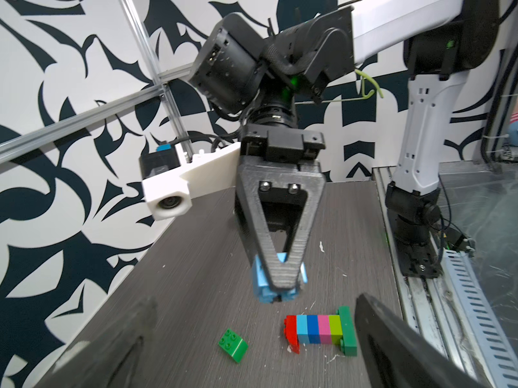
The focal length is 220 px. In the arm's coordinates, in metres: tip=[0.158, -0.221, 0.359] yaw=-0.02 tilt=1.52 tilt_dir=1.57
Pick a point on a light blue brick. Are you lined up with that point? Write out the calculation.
Light blue brick: at (261, 285)
Going straight down, the gripper lands: below the image
Error right in the image ≈ -0.002 m
Error up in the image ≈ 0.029 m
Image right, in the arm's axes = (cos(yaw), sin(yaw)) = (cos(-0.02), sin(-0.02)) = (1.000, -0.020)
Image up, in the arm's axes = (-sin(yaw), cos(yaw)) = (0.020, 1.000)
Move = error right × image right + error up × image up = -0.002 × (1.000, -0.020) + 0.029 × (0.020, 1.000) = (-0.001, 0.029) m
Target = tip + move = (0.158, -0.221) + (-0.001, 0.029) = (0.157, -0.192) m
Length of the move = √((-0.001)² + 0.029²) = 0.029 m
Lined up (within 0.02 m)? 0.029 ≥ 0.02, so no
